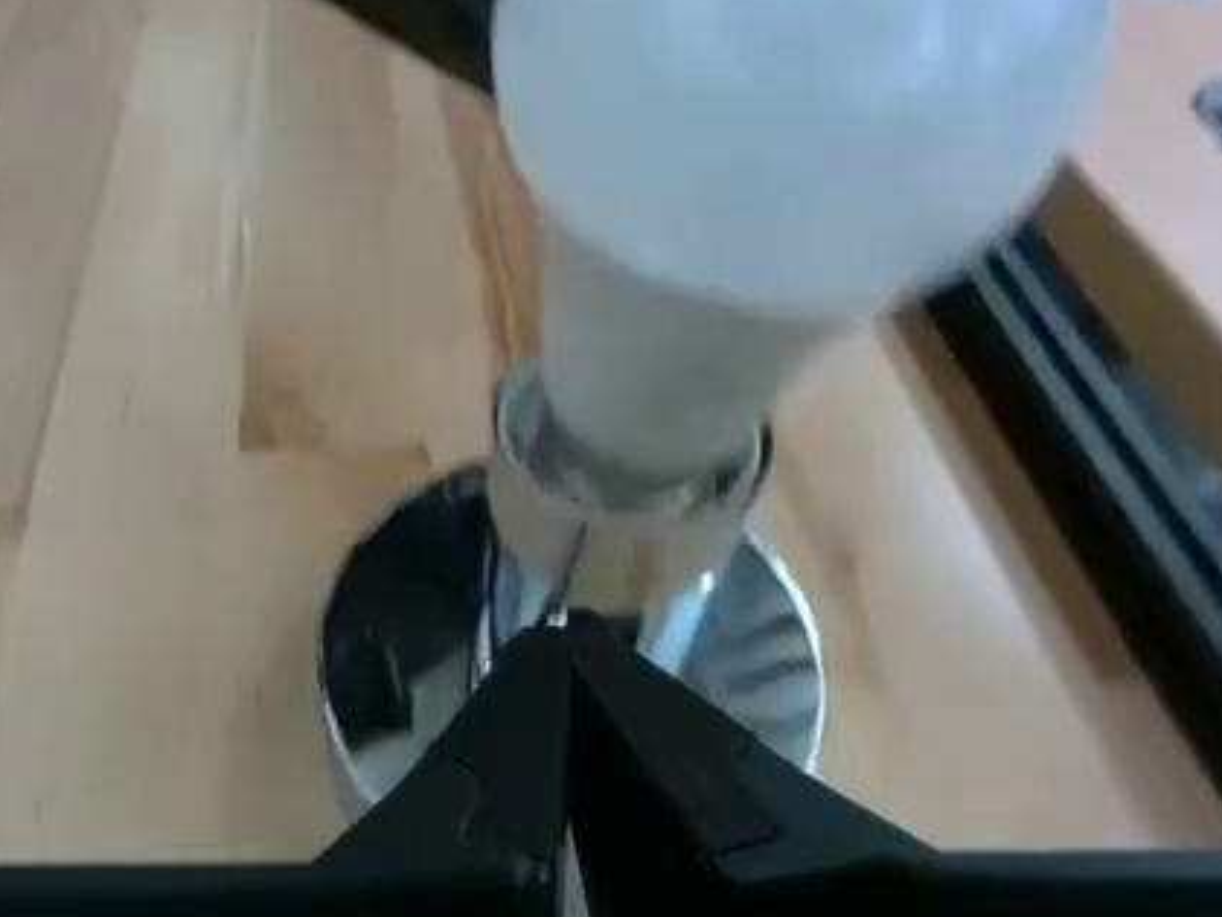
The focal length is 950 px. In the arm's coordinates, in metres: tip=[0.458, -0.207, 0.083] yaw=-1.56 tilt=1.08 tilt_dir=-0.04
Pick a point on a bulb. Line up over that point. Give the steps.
Bulb: pixel (784, 141)
Going straight down, the gripper lands at: (510, 894)
Offset right in the picture ~ 0.010 m
Offset up in the picture ~ 0.019 m
Picture right, in the arm's axes = (cos(yaw), sin(yaw)) = (cos(-1.56), sin(-1.56)) = (0.011, -1.000)
Picture up, in the arm's axes = (-sin(yaw), cos(yaw)) = (1.000, 0.011)
Move = offset right * picture right + offset up * picture up = 0.010 * (0.011, -1.000) + 0.019 * (1.000, 0.011) = (0.019, -0.010) m
New position = tip + move = (0.458, -0.207) + (0.019, -0.010) = (0.477, -0.217) m
Distance to move = sqrt(0.019**2 + (-0.010)**2) = 0.021 m
Lined up before moving (within 0.02 m)? 0.021 >= 0.02, so no
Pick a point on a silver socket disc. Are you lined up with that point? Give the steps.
Silver socket disc: pixel (402, 615)
Going straight down, the gripper lands at: (510, 894)
Offset right in the picture ~ -0.023 m
Offset up in the picture ~ 0.042 m
Picture right, in the arm's axes = (cos(yaw), sin(yaw)) = (cos(-1.56), sin(-1.56)) = (0.011, -1.000)
Picture up, in the arm's axes = (-sin(yaw), cos(yaw)) = (1.000, 0.011)
Move = offset right * picture right + offset up * picture up = -0.023 * (0.011, -1.000) + 0.042 * (1.000, 0.011) = (0.042, 0.023) m
New position = tip + move = (0.458, -0.207) + (0.042, 0.023) = (0.500, -0.184) m
Distance to move = sqrt(0.042**2 + 0.023**2) = 0.048 m
Lined up (within 0.02 m)? 0.048 >= 0.02, so no
